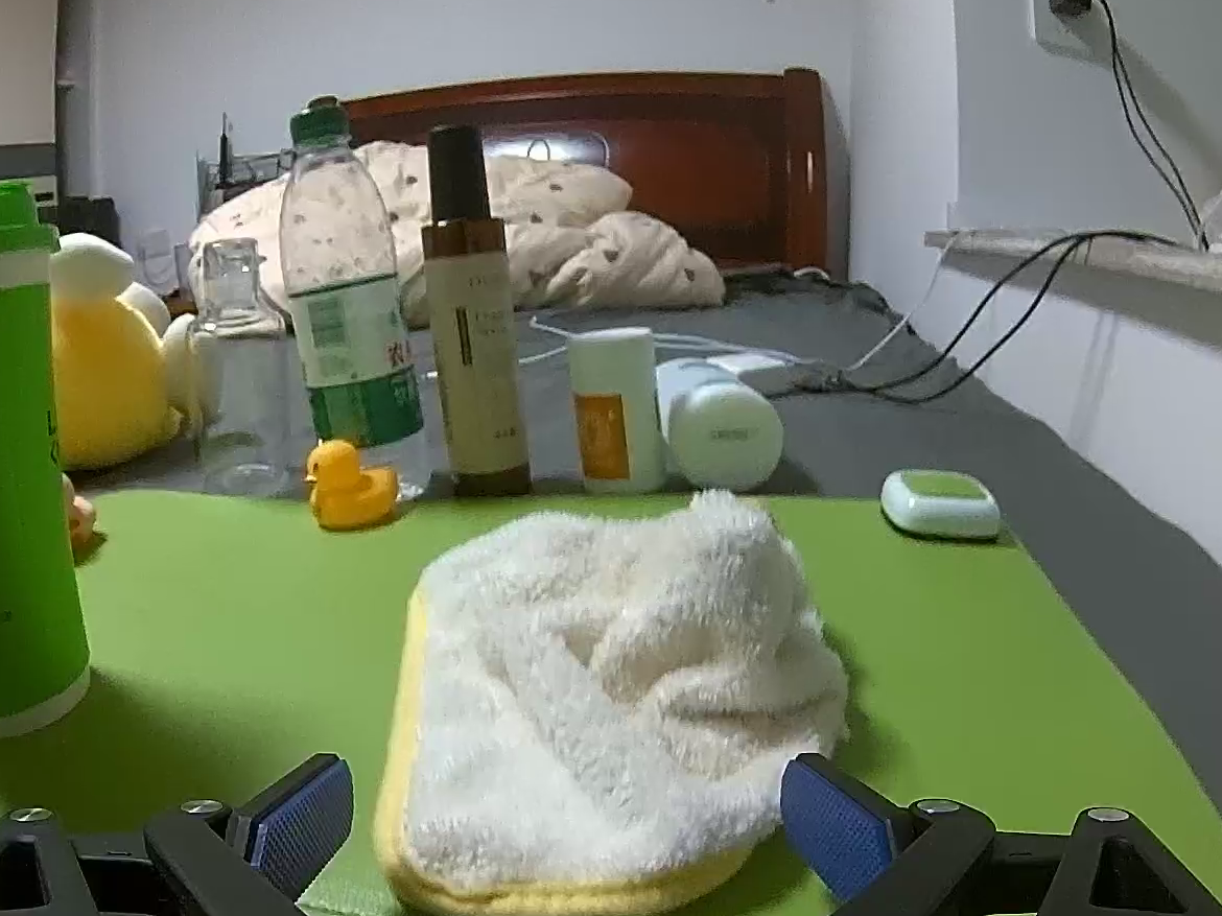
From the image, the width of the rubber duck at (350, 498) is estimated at forty-four millimetres.
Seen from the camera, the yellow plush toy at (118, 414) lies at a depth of four hundred seventy-three millimetres.
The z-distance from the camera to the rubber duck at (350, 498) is three hundred sixty-nine millimetres.
